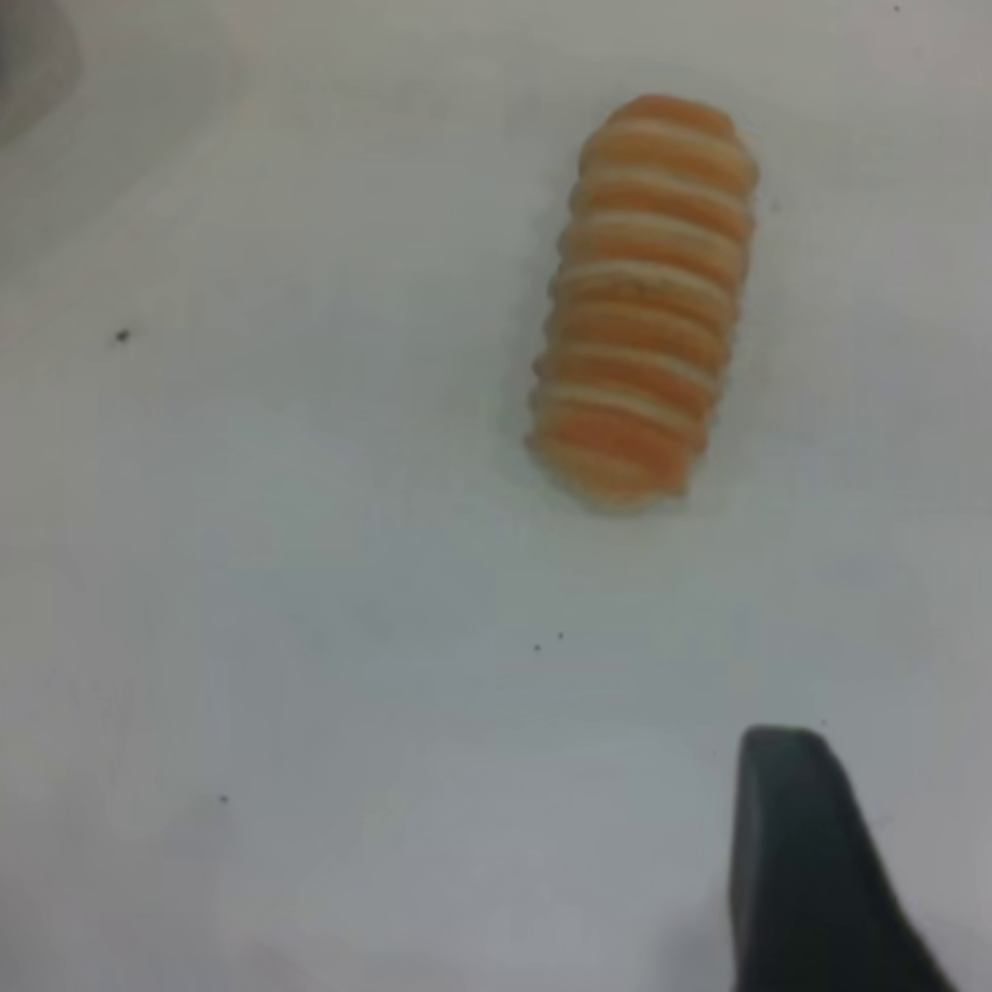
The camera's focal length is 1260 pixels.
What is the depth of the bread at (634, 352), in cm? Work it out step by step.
Actual size ≈ 14.7 cm
Endpoints: (604, 505), (684, 100)
Size in the image = √((684 - 604)² + (505 - 100)²) = 413 px
Depth = focal length × actual size / size in the image = 1260 × 14.7 / 413 = 44.8 cm
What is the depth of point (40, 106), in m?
0.502
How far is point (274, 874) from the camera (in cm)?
40.1
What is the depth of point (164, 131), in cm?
49.4
